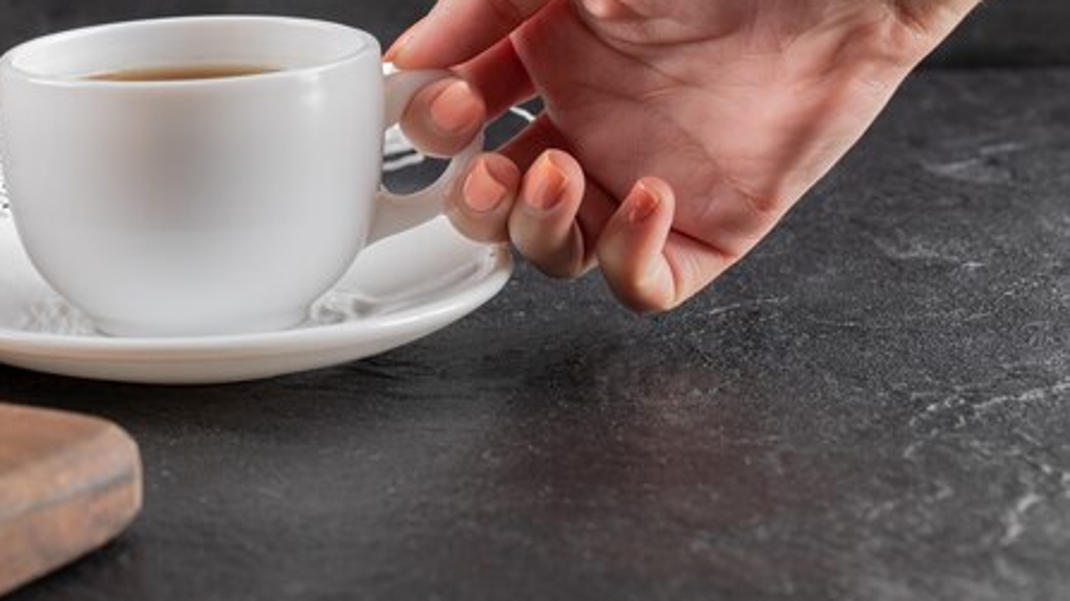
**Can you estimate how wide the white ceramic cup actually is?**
0.069 m

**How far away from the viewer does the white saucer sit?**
0.700 m

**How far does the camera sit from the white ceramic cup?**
0.715 m

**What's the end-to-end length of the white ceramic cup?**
0.102 m

